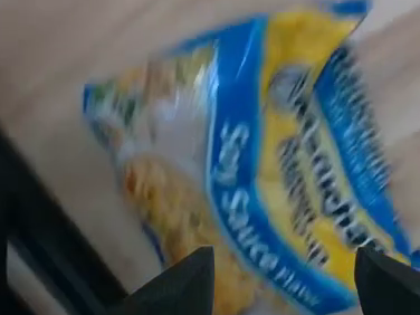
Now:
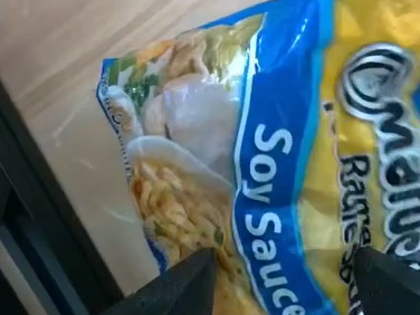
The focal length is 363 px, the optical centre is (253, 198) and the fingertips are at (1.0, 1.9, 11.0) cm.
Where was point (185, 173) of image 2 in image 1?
[170, 172]
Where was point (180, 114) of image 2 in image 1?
[162, 126]
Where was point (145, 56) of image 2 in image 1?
[125, 81]
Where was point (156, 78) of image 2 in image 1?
[139, 99]
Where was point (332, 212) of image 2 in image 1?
[280, 184]
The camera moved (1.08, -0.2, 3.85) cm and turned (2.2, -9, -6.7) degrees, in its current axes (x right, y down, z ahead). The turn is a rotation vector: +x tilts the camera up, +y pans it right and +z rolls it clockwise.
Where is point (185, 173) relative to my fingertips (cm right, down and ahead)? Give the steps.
In image 1: (170, 172)
Lens distortion: small
With the camera's turn undone = (170, 172) rotated by (-2.2, 9, 6.7) degrees = (231, 180)
Disparity in x = 231 − 185 = 46 px
Pixels from centre = 231 − 253 = -22 px
Depth = (focal length × move right − pixels from centre × move ahead) / disparity = (363 × 1.08 − (-22) × 3.85) / 46 = (392.04 − (-84.7)) / 46 = 476.74 / 46 = 10.4 cm
Right of the camera = (x − centre x) × depth / focal length = (185 − 253) × 10.4 / 363 = -1.9 cm
Down from the camera = (y − centre y) × depth / focal length = (173 − 198) × 10.4 / 363 = -0.7 cm
Offset = (right, down, depth) − fingertips = (-1.9, -0.7, 10.4) − (1.0, 1.9, 11.0) = (-2.9, -2.6, -0.6) cm
Would closing now pinch that exact spot? no
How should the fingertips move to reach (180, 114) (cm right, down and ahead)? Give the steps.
In image 1: (162, 126)
Lens distortion: small
With the camera's turn undone = (162, 126) rotated by (-2.2, 9, 6.7) degrees = (229, 135)
Disparity in x = 229 − 180 = 49 px
Pixels from centre = 229 − 253 = -24 px
Depth = (focal length × move right − pixels from centre × move ahead) / disparity = (363 × 1.08 − (-24) × 3.85) / 49 = (392.04 − (-92.4)) / 49 = 484.44 / 49 = 9.9 cm
Right of the camera = (x − centre x) × depth / focal length = (180 − 253) × 9.9 / 363 = -2.0 cm
Down from the camera = (y − centre y) × depth / focal length = (114 − 198) × 9.9 / 363 = -2.3 cm
Offset = (right, down, depth) − fingertips = (-2.0, -2.3, 9.9) − (1.0, 1.9, 11.0) = (-3.0, -4.2, -1.1) cm
Would closing now pinch that exact spot? no
